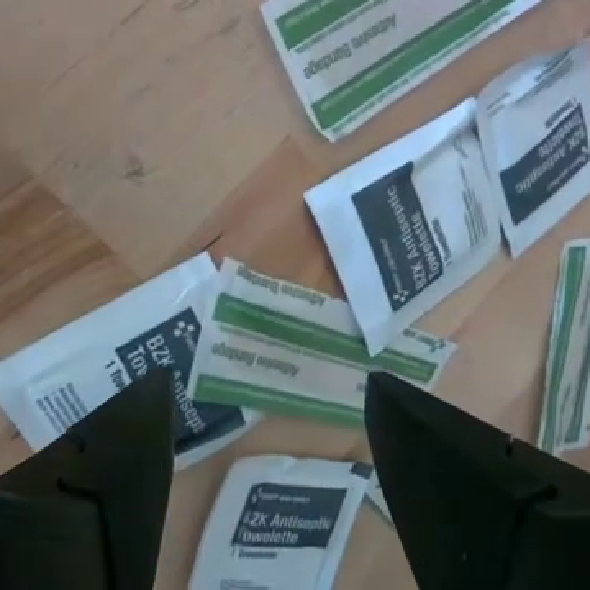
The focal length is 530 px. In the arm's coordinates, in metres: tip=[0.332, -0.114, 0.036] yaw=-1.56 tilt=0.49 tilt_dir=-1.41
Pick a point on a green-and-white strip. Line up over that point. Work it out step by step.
Green-and-white strip: pixel (282, 351)
Spot straight below the gripper: (221, 351)
Error right in the image ~ 0.018 m
Error up in the image ~ -0.003 m
Image right, in the arm's axes = (cos(yaw), sin(yaw)) = (cos(-1.56), sin(-1.56)) = (0.011, -1.000)
Image up, in the arm's axes = (-sin(yaw), cos(yaw)) = (1.000, 0.011)
Move = error right * image right + error up * image up = 0.018 * (0.011, -1.000) + (-0.003) * (1.000, 0.011) = (-0.003, -0.018) m
Goal = tip + move = (0.332, -0.114) + (-0.003, -0.018) = (0.329, -0.132) m
Distance to move = sqrt((-0.003)**2 + (-0.018)**2) = 0.018 m
Already lined up (within 0.02 m)? 0.018 < 0.02, so yes
